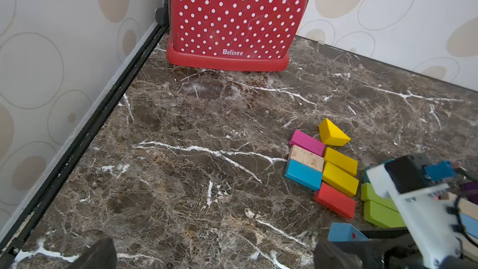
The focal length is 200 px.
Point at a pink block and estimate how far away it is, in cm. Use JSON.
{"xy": [302, 139], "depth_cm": 38.8}
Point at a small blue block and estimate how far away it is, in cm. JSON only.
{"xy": [300, 173], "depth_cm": 35.6}
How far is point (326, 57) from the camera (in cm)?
52.8
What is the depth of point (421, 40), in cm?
51.5
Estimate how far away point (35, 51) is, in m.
0.295
